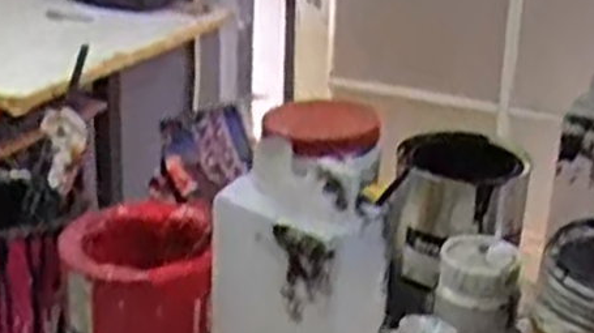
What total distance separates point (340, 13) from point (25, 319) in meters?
1.75

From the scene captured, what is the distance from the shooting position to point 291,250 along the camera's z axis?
0.61 m

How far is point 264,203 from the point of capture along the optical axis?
62.8cm

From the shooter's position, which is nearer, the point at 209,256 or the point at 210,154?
the point at 209,256

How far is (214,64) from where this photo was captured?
220.1cm

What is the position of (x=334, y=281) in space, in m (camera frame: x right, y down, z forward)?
(0.022, 0.067, 0.608)

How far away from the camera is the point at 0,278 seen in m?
0.75

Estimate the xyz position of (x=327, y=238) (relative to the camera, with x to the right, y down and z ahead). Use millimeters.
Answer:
(17, 41, 595)

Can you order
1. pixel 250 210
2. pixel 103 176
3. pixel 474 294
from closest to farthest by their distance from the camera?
pixel 250 210 < pixel 474 294 < pixel 103 176

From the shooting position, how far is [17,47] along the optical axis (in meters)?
2.15

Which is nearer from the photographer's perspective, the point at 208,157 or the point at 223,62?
the point at 208,157

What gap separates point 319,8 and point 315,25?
0.04 m

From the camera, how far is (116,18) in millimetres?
2098

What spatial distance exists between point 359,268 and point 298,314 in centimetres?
4.6

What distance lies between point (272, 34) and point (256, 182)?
176.6 centimetres

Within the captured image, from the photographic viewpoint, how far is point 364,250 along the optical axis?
2.047ft

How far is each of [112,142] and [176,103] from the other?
16.2 centimetres

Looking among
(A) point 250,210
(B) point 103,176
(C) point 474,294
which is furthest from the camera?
(B) point 103,176

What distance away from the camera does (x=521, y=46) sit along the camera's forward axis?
2.28 meters

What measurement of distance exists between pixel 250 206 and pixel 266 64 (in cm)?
176.7

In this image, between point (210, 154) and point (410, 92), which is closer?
point (210, 154)

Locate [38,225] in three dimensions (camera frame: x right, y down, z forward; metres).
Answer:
(-0.184, 0.042, 0.763)

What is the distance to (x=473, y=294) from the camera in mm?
771
